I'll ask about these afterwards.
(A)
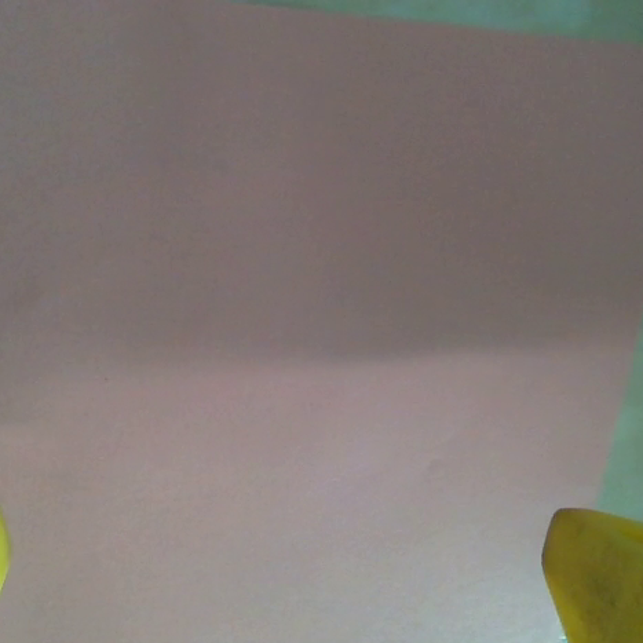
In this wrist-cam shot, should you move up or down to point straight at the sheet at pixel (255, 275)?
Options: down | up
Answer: up
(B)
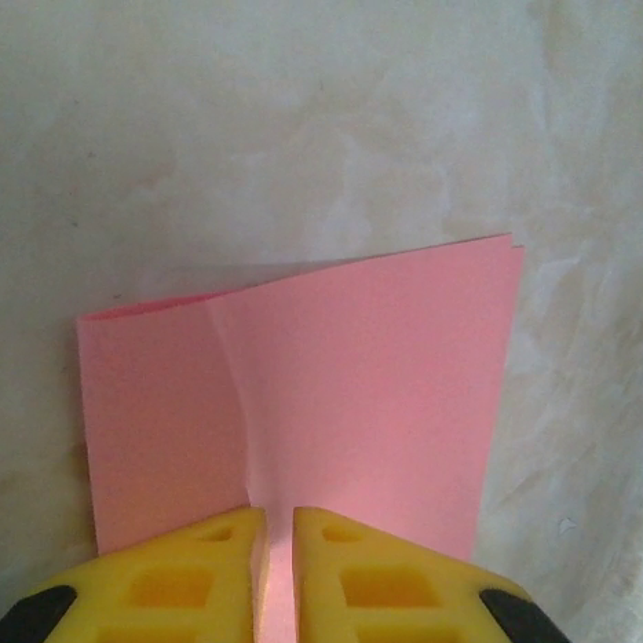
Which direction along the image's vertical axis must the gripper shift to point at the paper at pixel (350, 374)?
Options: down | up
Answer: up
